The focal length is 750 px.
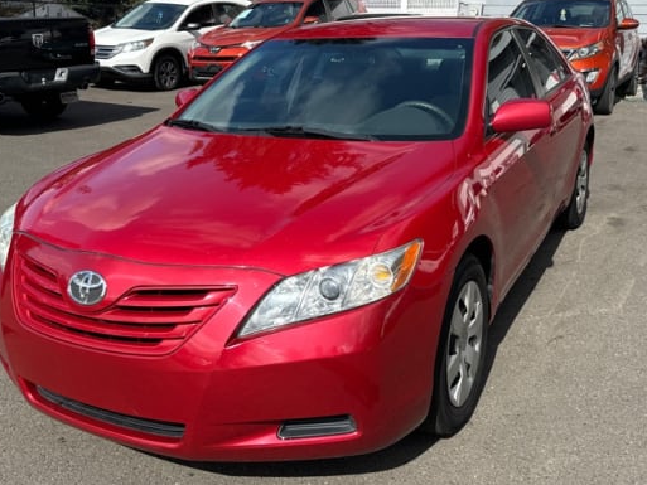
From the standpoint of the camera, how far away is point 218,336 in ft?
7.56

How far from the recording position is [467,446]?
2.90 m

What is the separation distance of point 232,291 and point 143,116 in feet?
28.9

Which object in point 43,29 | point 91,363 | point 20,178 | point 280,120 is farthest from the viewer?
point 43,29

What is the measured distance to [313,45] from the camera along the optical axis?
162 inches

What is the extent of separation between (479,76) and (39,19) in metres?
6.97

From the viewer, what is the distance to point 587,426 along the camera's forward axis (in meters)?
3.03

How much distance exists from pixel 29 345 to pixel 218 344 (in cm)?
75

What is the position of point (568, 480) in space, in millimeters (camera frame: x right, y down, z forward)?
(858, 832, 2699)

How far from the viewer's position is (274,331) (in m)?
2.30

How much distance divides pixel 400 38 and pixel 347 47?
29 cm

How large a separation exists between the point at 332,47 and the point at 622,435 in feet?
7.78

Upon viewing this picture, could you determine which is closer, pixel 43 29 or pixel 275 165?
pixel 275 165

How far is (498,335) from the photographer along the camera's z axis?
3.80m

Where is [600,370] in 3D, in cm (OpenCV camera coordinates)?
(127, 58, 348)

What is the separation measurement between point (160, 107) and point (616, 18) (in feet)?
22.6

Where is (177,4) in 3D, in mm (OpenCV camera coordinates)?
(-2826, -4600, 14209)

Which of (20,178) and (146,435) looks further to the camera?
(20,178)

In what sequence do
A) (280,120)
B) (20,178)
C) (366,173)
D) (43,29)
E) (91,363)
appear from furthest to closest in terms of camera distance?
1. (43,29)
2. (20,178)
3. (280,120)
4. (366,173)
5. (91,363)

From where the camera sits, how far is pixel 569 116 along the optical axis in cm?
472

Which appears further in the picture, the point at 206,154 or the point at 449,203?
the point at 206,154

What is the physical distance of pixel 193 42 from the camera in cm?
1388

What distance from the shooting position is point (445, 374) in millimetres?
2762
